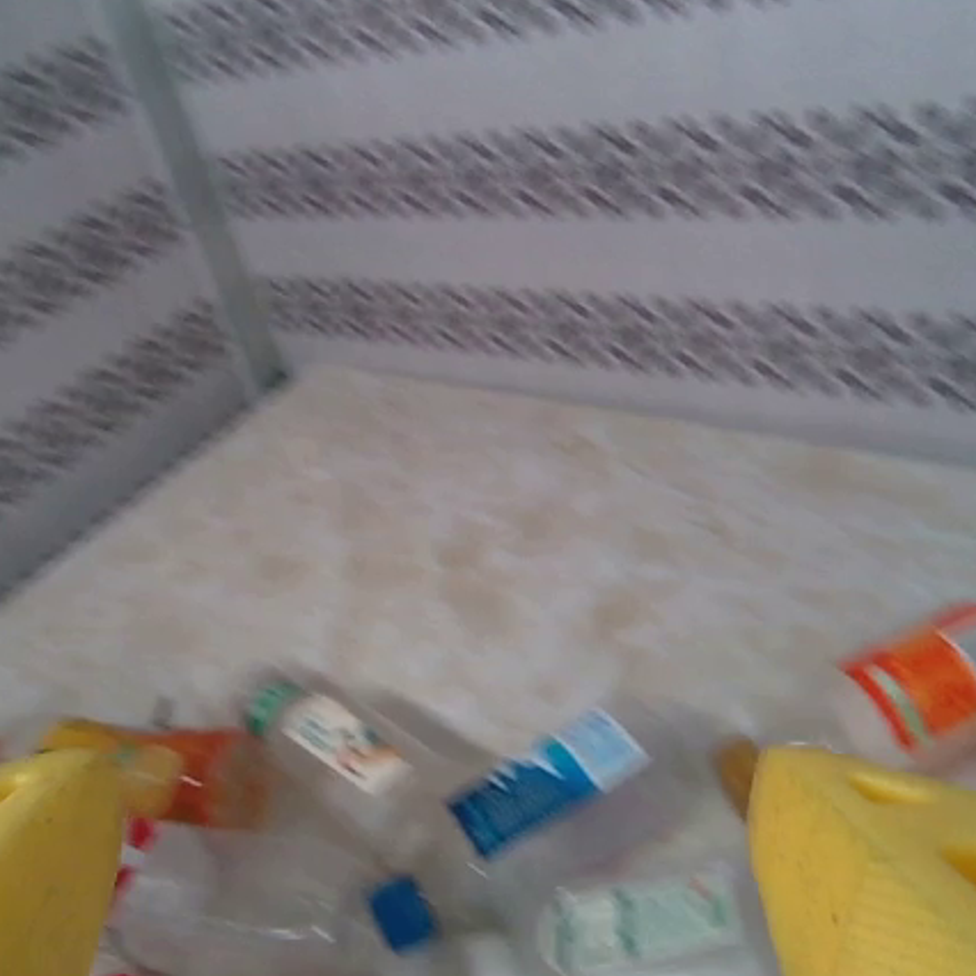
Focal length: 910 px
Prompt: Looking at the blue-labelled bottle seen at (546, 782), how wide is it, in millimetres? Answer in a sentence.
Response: Edge to edge, the blue-labelled bottle seen at (546, 782) spans 58 mm.

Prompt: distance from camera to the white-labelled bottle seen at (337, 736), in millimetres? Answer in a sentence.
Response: The distance from the camera to the white-labelled bottle seen at (337, 736) is 470 mm.

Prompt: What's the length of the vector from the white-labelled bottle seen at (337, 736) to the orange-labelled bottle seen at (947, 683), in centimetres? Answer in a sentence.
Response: A straight line from the white-labelled bottle seen at (337, 736) to the orange-labelled bottle seen at (947, 683) would be 29.4 cm long.

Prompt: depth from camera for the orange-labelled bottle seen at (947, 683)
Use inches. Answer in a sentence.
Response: The depth of the orange-labelled bottle seen at (947, 683) is 16.0 in.

